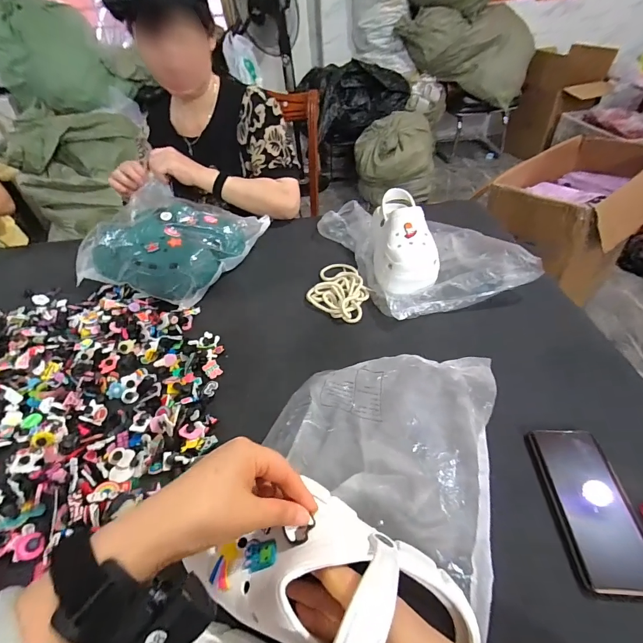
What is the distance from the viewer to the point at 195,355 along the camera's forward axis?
0.556 metres

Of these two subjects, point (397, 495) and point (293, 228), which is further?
point (293, 228)

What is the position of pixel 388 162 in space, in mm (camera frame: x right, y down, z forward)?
(416, -989, 2222)

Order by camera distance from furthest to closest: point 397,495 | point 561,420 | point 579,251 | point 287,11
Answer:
point 287,11
point 579,251
point 561,420
point 397,495

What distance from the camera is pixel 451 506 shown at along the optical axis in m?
0.331

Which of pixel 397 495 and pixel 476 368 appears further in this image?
pixel 397 495

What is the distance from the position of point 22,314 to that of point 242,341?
0.437 meters

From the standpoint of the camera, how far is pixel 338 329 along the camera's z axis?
0.603m

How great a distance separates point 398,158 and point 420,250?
183.2 centimetres

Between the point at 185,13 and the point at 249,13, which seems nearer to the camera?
the point at 185,13

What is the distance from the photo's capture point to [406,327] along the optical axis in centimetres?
60.1

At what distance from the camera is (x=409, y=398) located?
0.366m

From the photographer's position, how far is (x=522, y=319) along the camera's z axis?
23.82 inches

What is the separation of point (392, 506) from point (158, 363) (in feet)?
1.341

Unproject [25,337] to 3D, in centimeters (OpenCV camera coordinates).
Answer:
(-50.2, 2.7, 60.5)

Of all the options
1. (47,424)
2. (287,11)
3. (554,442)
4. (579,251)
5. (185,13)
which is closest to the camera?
(554,442)

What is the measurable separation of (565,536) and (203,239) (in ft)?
2.285

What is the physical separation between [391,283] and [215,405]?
34.5cm

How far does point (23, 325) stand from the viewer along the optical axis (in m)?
0.636

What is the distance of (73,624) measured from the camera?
18.4 centimetres

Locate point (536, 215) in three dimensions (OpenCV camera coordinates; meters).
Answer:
(0.747, -0.369, 1.236)

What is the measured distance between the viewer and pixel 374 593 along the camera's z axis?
8.31 inches

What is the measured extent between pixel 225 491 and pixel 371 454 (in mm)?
216
